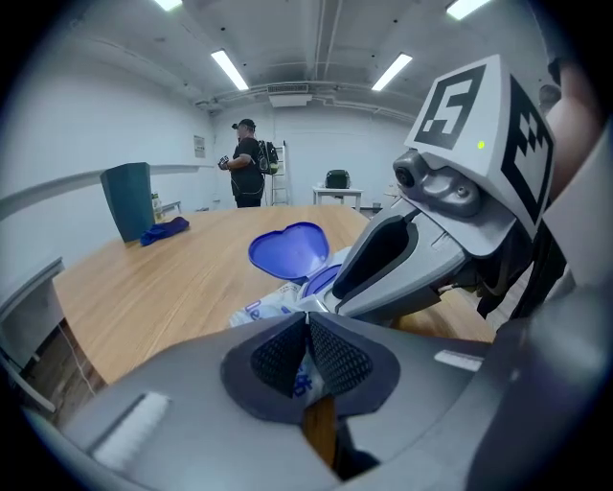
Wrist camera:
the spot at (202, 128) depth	2.62 m
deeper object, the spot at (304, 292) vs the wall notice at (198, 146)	the wall notice at (198, 146)
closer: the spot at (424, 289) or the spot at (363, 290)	the spot at (424, 289)
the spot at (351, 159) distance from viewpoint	3.41 m
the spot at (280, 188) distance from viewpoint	3.68 m
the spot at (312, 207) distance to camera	0.65 m
